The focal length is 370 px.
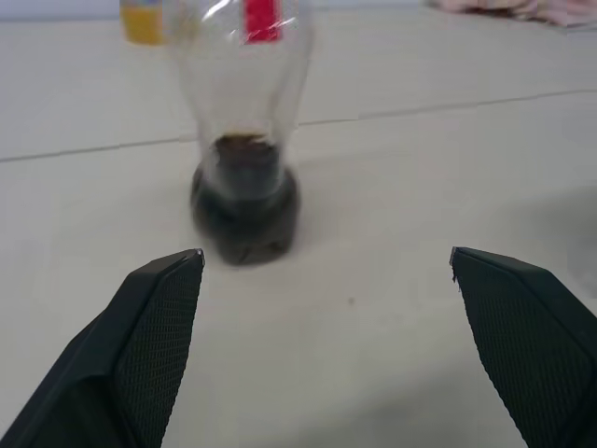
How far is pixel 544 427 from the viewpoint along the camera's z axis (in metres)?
0.07

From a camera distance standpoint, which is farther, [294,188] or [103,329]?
[294,188]

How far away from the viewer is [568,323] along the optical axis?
6.3 centimetres

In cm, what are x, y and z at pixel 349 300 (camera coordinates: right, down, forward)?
(2.3, 3.2, 16.2)

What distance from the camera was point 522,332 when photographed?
0.237 ft

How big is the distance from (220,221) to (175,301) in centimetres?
8.3

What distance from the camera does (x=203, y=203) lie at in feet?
0.53

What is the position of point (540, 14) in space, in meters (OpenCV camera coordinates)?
(0.413, -0.363, 0.616)

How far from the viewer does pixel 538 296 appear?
0.07 metres

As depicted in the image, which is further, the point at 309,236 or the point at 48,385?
the point at 309,236

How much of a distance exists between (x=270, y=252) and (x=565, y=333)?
13.5 centimetres

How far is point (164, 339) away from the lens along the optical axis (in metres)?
0.07

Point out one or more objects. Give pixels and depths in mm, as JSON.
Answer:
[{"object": "little dark drink", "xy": [244, 210], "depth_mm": 157}]

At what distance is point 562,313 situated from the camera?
6.5cm

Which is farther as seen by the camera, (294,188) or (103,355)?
(294,188)

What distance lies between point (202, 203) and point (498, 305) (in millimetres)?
122

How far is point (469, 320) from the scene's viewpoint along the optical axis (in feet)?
0.30

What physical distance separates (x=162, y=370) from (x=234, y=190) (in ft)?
0.30
